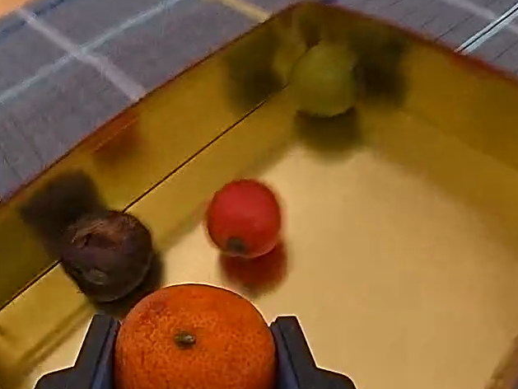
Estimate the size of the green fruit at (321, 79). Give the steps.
Physical size ≈ 3.8 cm
Opposite edges: (318, 42), (326, 118)
Size in pixels = √((326 − 318)² + (118 − 42)²) = 76 px
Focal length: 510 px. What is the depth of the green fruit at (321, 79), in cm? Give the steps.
Distance = focal length × physical size / size in pixels = 510 × 3.8 / 76 = 25.5 cm
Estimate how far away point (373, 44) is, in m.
0.234
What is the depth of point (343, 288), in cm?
19.3
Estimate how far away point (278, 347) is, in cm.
11.2
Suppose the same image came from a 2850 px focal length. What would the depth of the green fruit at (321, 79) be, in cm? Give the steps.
Distance = focal length × physical size / size in pixels = 2850 × 3.8 / 76 = 142.5 cm
